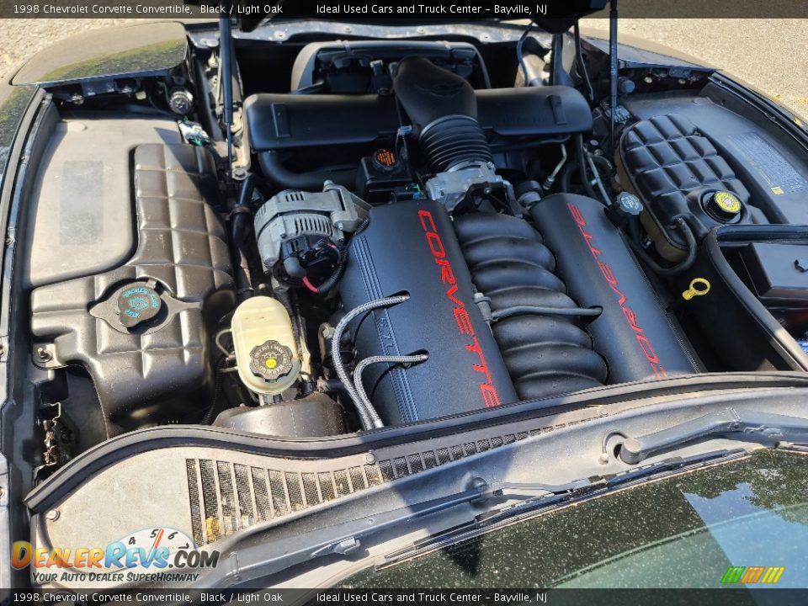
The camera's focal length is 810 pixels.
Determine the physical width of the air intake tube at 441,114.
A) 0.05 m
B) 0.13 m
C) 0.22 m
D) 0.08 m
B
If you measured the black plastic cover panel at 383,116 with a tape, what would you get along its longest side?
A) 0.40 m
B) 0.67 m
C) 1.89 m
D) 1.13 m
B
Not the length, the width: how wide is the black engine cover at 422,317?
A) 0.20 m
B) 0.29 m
A
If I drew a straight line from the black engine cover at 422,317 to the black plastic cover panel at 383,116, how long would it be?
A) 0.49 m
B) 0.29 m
A
